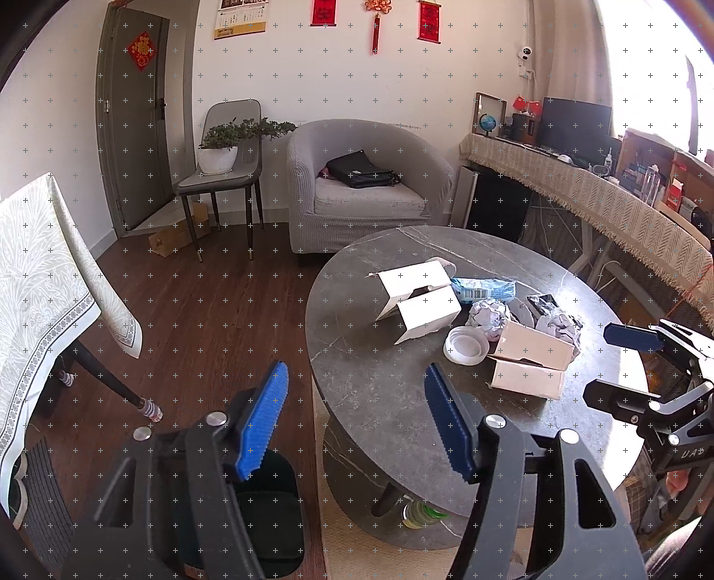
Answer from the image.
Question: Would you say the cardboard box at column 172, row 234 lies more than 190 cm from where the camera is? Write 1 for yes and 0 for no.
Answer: 0

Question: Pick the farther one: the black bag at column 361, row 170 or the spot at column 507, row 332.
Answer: Probably the black bag at column 361, row 170.

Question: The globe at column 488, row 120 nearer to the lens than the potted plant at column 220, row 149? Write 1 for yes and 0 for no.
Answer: 0

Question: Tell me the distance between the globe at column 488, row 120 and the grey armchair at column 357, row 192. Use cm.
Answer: Roughly 106.5 cm.

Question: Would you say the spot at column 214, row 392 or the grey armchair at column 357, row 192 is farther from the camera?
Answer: That would be the grey armchair at column 357, row 192.

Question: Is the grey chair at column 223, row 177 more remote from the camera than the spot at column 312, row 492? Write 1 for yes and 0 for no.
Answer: 1

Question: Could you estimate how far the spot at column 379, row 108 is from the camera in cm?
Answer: It's about 134.1 cm away.

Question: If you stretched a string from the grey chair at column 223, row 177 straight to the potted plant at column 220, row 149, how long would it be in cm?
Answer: approx 15.0 cm

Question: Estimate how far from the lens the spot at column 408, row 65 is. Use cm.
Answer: Somewhere near 117.1 cm.

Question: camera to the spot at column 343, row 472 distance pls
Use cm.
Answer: It's roughly 47.2 cm from the lens.

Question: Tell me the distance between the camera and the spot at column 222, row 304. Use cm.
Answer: Looks like 105.0 cm.

